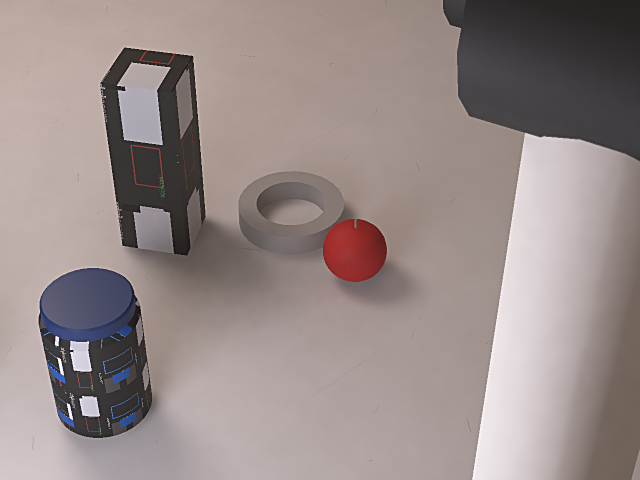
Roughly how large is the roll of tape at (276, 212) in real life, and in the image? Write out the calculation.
Physical size ≈ 11.2 cm
Endpoints: (239, 212), (343, 212)
Size in the image = 343 - 239 = 104 px
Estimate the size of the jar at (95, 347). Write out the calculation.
Physical size ≈ 15.4 cm
Endpoints: (79, 269), (114, 435)
Size in the image = sqrt((114 - 79)^2 + (435 - 269)^2) = 170 px
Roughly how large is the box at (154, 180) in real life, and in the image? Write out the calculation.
Physical size ≈ 21.6 cm
Endpoints: (145, 50), (160, 251)
Size in the image = sqrt((160 - 145)^2 + (251 - 50)^2) = 202 px
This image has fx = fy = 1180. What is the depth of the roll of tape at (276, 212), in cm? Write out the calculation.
Depth = focal length * physical size / size in the image = 1180 * 11.2 / 104 = 127.1 cm
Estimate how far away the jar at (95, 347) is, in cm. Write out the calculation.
Depth = focal length * physical size / size in the image = 1180 * 15.4 / 170 = 106.9 cm
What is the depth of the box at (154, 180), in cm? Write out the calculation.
Depth = focal length * physical size / size in the image = 1180 * 21.6 / 202 = 126.2 cm
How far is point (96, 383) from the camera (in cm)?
100.7
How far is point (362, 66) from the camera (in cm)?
154.0
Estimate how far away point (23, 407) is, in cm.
108.8
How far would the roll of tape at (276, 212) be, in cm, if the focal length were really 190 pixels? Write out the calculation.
Depth = focal length * physical size / size in the image = 190 * 11.2 / 104 = 20.5 cm
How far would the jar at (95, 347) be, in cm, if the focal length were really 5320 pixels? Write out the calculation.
Depth = focal length * physical size / size in the image = 5320 * 15.4 / 170 = 481.9 cm
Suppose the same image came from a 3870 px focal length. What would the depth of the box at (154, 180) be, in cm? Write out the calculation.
Depth = focal length * physical size / size in the image = 3870 * 21.6 / 202 = 413.8 cm
